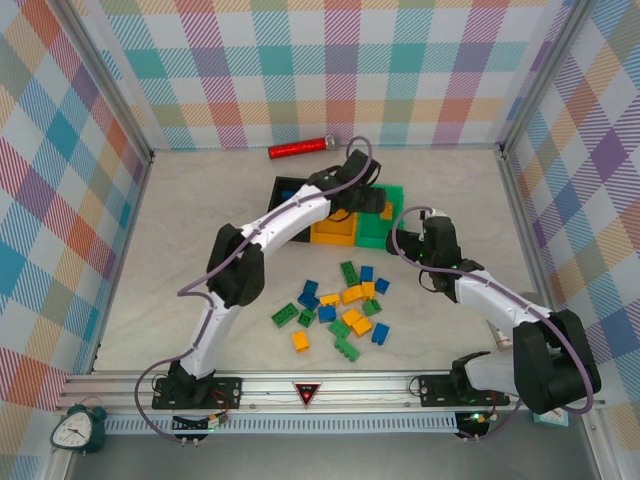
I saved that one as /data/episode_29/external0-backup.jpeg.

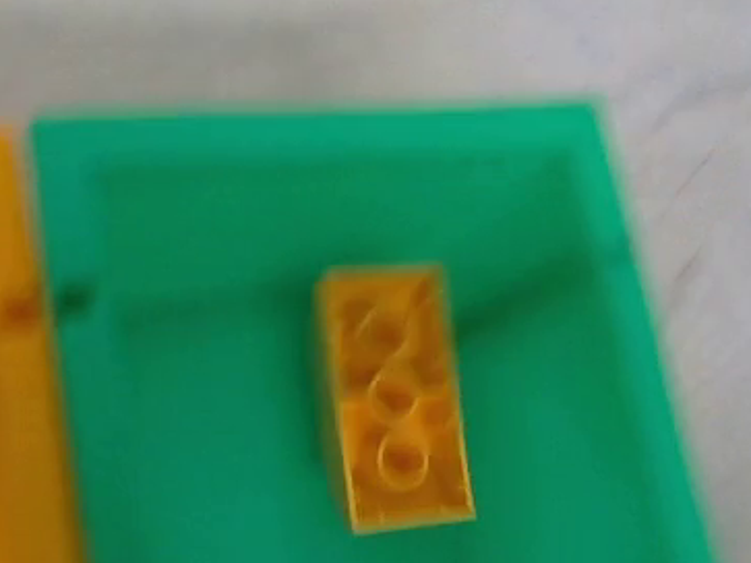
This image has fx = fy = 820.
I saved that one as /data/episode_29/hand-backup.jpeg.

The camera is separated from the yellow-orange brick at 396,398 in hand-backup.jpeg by 8.1in.
